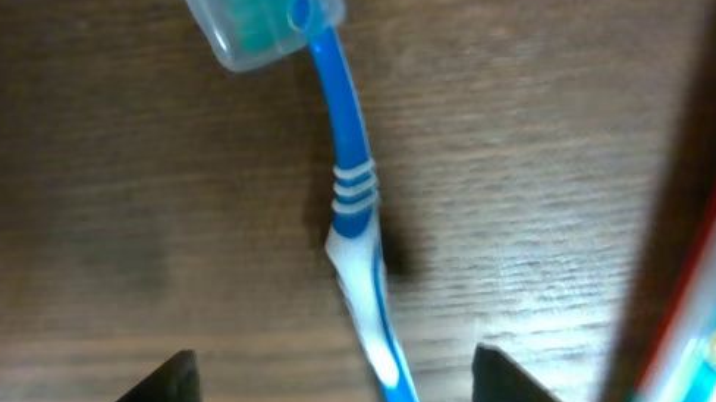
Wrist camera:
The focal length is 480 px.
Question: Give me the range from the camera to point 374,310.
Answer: Roughly 10.9 cm.

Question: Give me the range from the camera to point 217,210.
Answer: Roughly 10.7 cm.

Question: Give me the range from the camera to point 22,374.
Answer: Roughly 11.6 cm.

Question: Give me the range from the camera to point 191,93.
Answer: Roughly 9.8 cm.

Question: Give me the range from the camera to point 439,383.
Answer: Roughly 12.5 cm.

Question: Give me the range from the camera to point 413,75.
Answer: Roughly 10.1 cm.

